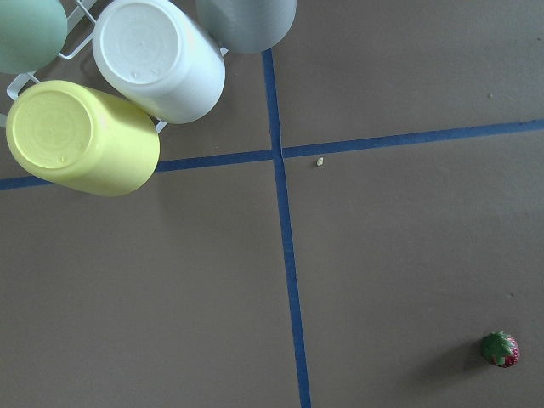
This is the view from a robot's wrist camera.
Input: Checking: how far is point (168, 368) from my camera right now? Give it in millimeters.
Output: 378 mm
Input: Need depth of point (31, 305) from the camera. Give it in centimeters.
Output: 37.8 cm
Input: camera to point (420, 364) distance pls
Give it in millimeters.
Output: 377 mm
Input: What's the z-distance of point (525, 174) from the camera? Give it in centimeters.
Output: 37.3 cm
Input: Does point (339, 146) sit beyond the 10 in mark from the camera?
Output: Yes
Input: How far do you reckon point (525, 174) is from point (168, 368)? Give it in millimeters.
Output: 386 mm
